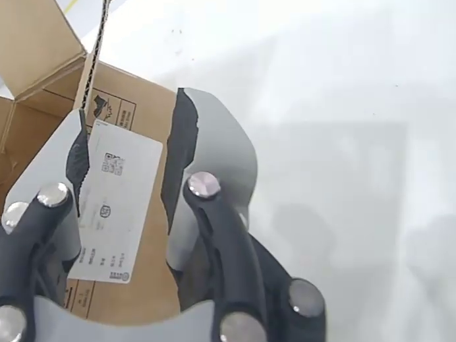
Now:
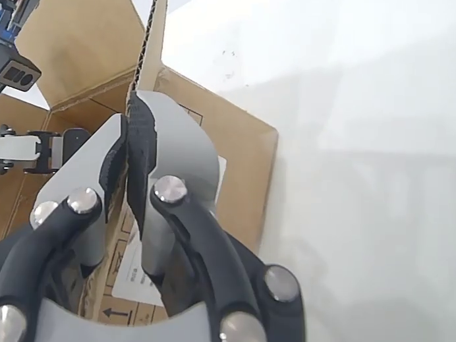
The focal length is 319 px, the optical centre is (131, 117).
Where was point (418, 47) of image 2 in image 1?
[328, 2]
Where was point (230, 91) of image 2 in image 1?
[176, 69]
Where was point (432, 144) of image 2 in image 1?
[343, 88]
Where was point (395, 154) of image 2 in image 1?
[313, 102]
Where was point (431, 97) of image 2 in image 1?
[340, 45]
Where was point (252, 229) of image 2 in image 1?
hidden
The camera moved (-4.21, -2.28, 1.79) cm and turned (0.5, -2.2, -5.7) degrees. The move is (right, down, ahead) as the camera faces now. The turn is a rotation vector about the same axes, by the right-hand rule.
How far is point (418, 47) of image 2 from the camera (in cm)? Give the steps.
Same point in image 1: (328, 2)
Lens distortion: too large to triangulate
Depth by eye ~ 23.6 cm
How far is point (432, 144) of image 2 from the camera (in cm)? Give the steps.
Same point in image 1: (343, 88)
Lens distortion: too large to triangulate
Depth by eye ~ 20.9 cm
